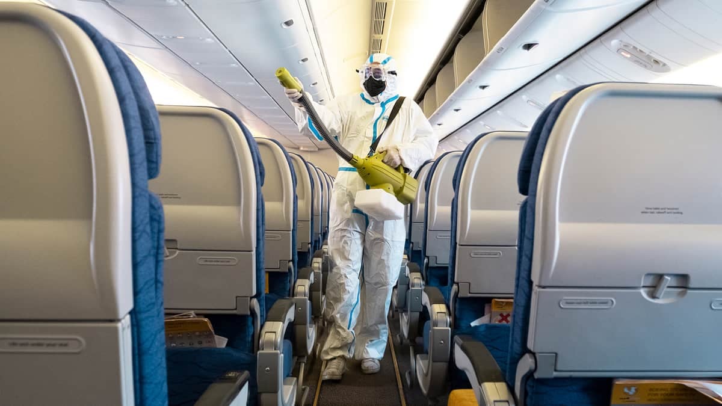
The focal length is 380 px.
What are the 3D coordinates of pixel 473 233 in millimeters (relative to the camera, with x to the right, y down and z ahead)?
(624, 167, 2115)

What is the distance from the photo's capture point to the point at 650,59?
338cm

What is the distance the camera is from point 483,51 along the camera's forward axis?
229 inches

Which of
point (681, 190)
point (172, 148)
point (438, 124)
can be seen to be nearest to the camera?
point (681, 190)

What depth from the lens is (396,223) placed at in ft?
9.38

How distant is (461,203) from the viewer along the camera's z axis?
6.86 feet

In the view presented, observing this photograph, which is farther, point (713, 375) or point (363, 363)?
point (363, 363)

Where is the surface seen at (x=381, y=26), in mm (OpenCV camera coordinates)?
(332, -2817, 6074)

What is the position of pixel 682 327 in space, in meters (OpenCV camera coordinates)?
(0.96, 0.37, 1.13)

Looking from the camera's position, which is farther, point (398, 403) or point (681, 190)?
point (398, 403)

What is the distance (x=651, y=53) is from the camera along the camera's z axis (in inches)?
128

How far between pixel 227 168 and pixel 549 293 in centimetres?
129

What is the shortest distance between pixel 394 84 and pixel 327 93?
4.95m

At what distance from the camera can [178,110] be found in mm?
1562

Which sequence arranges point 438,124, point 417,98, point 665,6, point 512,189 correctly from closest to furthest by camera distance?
point 512,189, point 665,6, point 438,124, point 417,98

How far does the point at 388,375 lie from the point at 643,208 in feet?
8.11

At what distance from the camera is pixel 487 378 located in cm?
130

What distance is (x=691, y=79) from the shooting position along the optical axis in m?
3.71

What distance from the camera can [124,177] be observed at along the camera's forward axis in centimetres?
73

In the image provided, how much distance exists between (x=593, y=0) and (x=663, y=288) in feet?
8.10

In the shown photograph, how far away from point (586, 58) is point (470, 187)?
2.82m

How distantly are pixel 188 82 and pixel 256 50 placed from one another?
234 cm

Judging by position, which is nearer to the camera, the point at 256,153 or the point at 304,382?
the point at 256,153
